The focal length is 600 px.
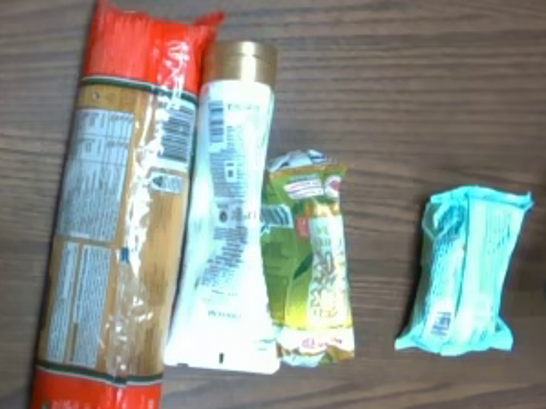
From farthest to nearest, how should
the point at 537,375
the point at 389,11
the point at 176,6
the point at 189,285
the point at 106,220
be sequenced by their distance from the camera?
1. the point at 537,375
2. the point at 389,11
3. the point at 176,6
4. the point at 189,285
5. the point at 106,220

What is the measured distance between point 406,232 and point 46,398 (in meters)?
0.281

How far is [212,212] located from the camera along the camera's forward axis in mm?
381

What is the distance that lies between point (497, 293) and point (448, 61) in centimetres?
17.6

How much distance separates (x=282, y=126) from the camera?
17.01 inches

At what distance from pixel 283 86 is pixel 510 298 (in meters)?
0.242

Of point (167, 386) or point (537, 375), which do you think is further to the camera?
point (537, 375)

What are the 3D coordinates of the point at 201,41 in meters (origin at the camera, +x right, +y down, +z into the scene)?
(-0.046, -0.103, 0.379)

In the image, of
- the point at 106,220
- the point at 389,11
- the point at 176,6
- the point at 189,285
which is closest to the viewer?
the point at 106,220

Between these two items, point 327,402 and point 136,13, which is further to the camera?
point 327,402

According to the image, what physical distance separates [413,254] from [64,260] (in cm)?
25.7

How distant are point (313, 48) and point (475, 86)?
134mm

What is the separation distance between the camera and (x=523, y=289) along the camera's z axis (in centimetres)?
49.3

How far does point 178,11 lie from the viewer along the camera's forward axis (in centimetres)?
41.0

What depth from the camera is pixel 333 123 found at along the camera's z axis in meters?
0.445

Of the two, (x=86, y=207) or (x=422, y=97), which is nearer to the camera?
(x=86, y=207)

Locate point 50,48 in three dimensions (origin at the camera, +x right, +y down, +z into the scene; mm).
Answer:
(-147, -104, 380)

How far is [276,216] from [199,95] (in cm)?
9.2

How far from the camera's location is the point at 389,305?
455 mm

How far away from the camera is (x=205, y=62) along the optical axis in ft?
1.253

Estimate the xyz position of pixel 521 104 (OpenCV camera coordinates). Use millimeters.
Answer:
(189, -76, 498)

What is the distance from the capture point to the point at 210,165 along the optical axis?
0.382 metres

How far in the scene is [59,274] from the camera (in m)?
0.350
